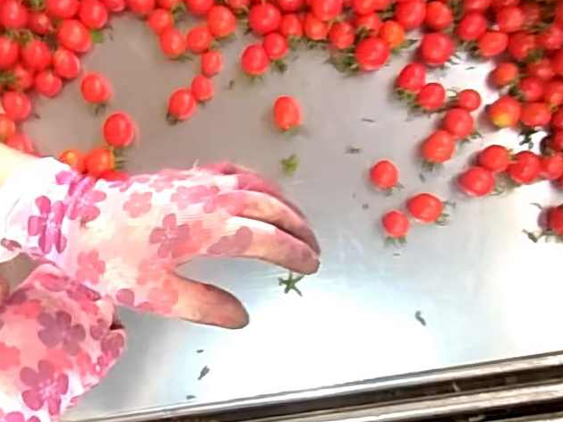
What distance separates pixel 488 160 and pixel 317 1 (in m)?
0.220

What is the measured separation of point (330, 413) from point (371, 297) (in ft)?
0.407

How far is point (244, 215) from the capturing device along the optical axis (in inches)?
13.16

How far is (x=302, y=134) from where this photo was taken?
0.579 m

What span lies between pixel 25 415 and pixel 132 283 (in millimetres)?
97

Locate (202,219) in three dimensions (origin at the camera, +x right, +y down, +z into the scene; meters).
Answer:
(-0.043, 0.005, 0.322)

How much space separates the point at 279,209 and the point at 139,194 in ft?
0.270

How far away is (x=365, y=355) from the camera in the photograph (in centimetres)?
57.1

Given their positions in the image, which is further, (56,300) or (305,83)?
(305,83)

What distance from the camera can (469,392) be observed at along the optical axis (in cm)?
58.9

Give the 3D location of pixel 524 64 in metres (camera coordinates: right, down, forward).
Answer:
(0.233, -0.140, 0.563)

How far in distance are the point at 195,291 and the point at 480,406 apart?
38.5 cm

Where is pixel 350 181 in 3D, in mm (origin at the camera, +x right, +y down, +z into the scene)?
(68, -30, 576)

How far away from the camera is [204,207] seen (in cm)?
32.6

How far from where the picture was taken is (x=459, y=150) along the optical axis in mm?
584

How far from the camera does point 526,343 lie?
1.879ft

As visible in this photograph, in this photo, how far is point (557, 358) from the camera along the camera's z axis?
598mm

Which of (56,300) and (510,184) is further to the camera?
(510,184)

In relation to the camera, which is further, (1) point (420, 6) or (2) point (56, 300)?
(1) point (420, 6)

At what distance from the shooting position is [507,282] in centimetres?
57.1

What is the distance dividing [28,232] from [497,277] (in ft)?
1.418
